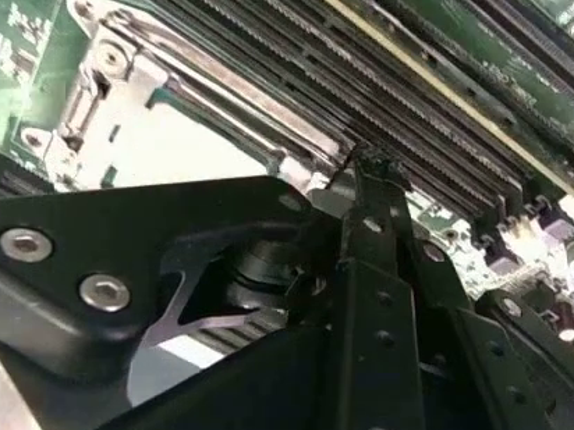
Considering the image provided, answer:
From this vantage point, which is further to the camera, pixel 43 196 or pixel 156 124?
pixel 156 124

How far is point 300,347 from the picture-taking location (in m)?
0.082

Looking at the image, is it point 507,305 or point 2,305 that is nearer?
point 2,305

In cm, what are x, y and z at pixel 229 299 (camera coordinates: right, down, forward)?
(-1.1, 1.6, 10.9)

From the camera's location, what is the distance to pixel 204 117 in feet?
0.521

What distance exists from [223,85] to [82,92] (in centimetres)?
4.3

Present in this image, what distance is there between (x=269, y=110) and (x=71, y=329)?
101mm

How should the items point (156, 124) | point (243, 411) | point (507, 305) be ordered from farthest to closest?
point (156, 124) > point (507, 305) > point (243, 411)

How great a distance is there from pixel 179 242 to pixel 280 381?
0.028 meters

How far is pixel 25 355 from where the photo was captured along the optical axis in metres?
0.072

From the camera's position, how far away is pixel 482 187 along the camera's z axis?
15.7 centimetres

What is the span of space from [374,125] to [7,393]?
0.112 m

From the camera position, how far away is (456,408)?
3.25 inches

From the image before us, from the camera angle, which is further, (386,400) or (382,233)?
(382,233)

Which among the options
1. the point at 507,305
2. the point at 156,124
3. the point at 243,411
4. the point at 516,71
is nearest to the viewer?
the point at 243,411

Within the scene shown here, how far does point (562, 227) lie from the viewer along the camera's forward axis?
14.2 cm

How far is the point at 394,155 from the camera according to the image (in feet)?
0.509

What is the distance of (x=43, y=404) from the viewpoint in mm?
68

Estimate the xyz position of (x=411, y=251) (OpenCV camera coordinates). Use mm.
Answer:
(27, 8, 117)

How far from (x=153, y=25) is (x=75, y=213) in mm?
82

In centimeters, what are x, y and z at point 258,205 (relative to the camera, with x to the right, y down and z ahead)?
(-0.5, -0.2, 10.6)

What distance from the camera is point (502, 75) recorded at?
13.7cm

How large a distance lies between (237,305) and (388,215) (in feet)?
0.129
